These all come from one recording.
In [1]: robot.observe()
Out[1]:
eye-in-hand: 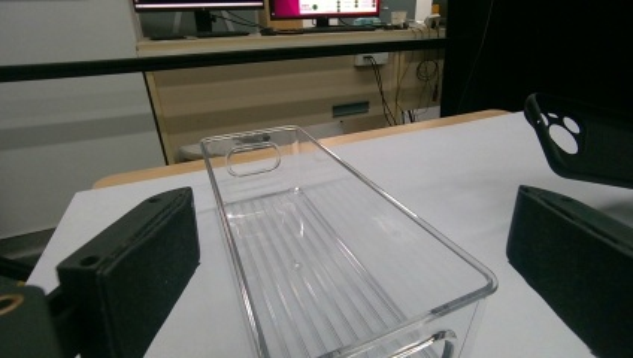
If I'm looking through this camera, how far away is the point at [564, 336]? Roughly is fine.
191 mm.
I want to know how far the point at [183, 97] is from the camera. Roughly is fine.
1328 mm.
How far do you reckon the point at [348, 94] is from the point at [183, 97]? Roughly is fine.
766 mm.
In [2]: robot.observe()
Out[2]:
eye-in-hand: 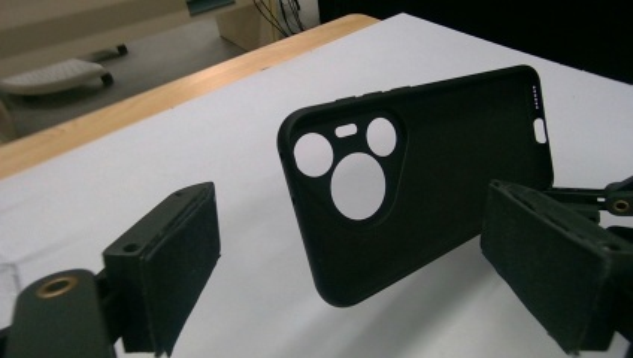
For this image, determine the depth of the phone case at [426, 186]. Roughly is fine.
158 mm.
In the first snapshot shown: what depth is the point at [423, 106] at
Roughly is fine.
1802 mm.
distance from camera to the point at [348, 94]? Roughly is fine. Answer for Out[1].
1603 mm.
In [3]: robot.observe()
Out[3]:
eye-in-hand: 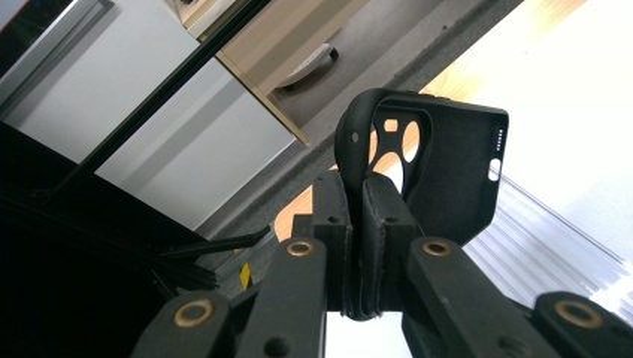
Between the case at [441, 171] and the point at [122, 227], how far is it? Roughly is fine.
1263 mm.
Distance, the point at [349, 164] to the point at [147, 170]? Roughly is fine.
1447 mm.
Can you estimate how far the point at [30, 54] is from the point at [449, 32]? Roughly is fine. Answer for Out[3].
1588 mm.
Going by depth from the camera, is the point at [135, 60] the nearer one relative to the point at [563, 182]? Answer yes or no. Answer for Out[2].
No.
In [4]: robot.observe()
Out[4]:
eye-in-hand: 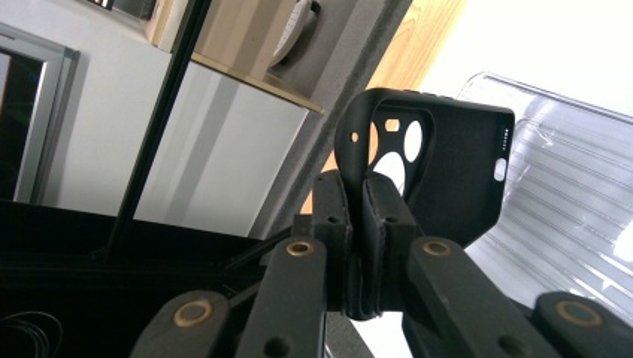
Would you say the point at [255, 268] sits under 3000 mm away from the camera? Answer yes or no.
Yes.
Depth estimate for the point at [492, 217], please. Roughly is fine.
183 mm.
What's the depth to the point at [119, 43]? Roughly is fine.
1009 mm.
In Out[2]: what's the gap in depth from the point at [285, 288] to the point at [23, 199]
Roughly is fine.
60 mm.
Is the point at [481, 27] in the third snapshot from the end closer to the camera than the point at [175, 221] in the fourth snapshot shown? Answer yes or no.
Yes.
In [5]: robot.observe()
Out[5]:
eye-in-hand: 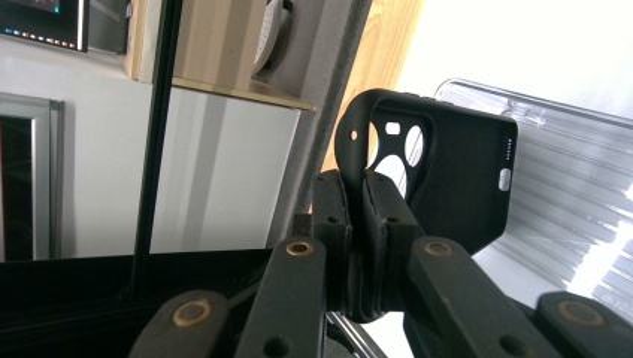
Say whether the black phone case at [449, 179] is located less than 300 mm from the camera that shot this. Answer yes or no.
Yes.
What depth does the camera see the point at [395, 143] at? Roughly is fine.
136 mm.
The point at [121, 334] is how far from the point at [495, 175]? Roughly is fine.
1220 mm.
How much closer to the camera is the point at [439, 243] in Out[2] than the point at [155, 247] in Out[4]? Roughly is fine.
966 mm.
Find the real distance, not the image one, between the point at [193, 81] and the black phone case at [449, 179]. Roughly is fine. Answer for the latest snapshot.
1186 mm.
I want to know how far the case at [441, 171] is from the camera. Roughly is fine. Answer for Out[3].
149 mm.
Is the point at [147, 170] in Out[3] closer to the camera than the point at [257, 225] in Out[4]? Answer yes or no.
Yes.
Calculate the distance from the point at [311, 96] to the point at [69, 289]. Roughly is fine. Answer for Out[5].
1166 mm.
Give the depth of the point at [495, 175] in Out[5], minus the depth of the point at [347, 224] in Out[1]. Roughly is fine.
-92 mm.
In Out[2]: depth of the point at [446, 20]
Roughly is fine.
1072 mm.
